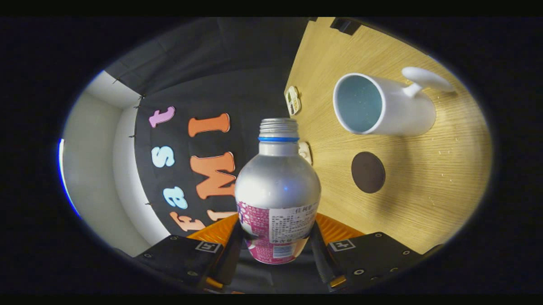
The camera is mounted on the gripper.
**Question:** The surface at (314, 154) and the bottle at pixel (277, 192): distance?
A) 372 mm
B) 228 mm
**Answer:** A)

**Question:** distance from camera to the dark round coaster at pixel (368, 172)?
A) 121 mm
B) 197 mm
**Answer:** B)

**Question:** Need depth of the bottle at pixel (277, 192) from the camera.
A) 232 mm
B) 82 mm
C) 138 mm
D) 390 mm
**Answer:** B)

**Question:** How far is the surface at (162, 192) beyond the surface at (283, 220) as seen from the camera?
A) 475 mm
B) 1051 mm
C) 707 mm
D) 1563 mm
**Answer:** C)

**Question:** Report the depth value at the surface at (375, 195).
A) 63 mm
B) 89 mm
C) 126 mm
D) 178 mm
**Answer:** D)

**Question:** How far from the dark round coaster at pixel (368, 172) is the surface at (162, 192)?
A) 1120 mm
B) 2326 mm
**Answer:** A)

